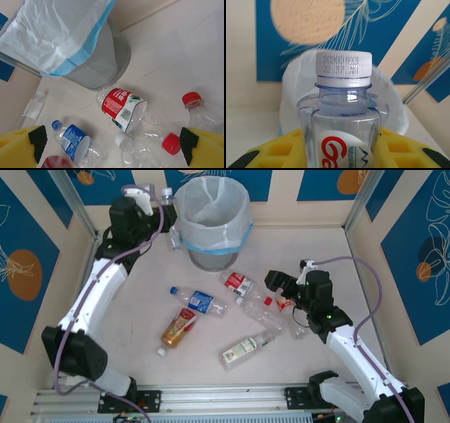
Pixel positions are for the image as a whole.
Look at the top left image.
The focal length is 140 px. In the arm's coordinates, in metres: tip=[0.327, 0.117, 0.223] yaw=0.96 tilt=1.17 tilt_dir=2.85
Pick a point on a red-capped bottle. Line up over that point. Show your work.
Red-capped bottle: pixel (196, 108)
Where the gripper would land: (184, 159)
Error right in the picture: about 0.045 m
Error up in the picture: about 0.074 m
Picture right, in the arm's axes = (cos(yaw), sin(yaw)) = (cos(0.96), sin(0.96)) = (0.574, 0.819)
Picture up, in the arm's axes = (-sin(yaw), cos(yaw)) = (-0.819, 0.574)
Move = error right * picture right + error up * picture up = 0.045 * (0.574, 0.819) + 0.074 * (-0.819, 0.574) = (-0.035, 0.079) m
Goal = tip + move = (0.327, 0.117) + (-0.035, 0.079) = (0.292, 0.196) m
Length of the move = sqrt((-0.035)^2 + 0.079^2) = 0.086 m
Lined up before moving (within 0.02 m)? 0.086 >= 0.02, so no
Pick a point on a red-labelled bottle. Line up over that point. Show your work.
Red-labelled bottle: pixel (122, 106)
Where the gripper would land: (184, 159)
Error right in the picture: about -0.096 m
Error up in the picture: about 0.110 m
Picture right, in the arm's axes = (cos(yaw), sin(yaw)) = (cos(0.96), sin(0.96)) = (0.574, 0.819)
Picture up, in the arm's axes = (-sin(yaw), cos(yaw)) = (-0.819, 0.574)
Move = error right * picture right + error up * picture up = -0.096 * (0.574, 0.819) + 0.110 * (-0.819, 0.574) = (-0.145, -0.015) m
Goal = tip + move = (0.327, 0.117) + (-0.145, -0.015) = (0.182, 0.102) m
Length of the move = sqrt((-0.145)^2 + (-0.015)^2) = 0.146 m
Lined up before moving (within 0.02 m)? 0.146 >= 0.02, so no
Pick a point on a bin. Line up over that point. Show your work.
Bin: pixel (98, 66)
Where the gripper would land: (184, 159)
Error right in the picture: about -0.142 m
Error up in the picture: about 0.224 m
Picture right, in the arm's axes = (cos(yaw), sin(yaw)) = (cos(0.96), sin(0.96)) = (0.574, 0.819)
Picture up, in the arm's axes = (-sin(yaw), cos(yaw)) = (-0.819, 0.574)
Move = error right * picture right + error up * picture up = -0.142 * (0.574, 0.819) + 0.224 * (-0.819, 0.574) = (-0.265, 0.012) m
Goal = tip + move = (0.327, 0.117) + (-0.265, 0.012) = (0.062, 0.129) m
Length of the move = sqrt((-0.265)^2 + 0.012^2) = 0.265 m
Lined up before moving (within 0.02 m)? 0.265 >= 0.02, so no
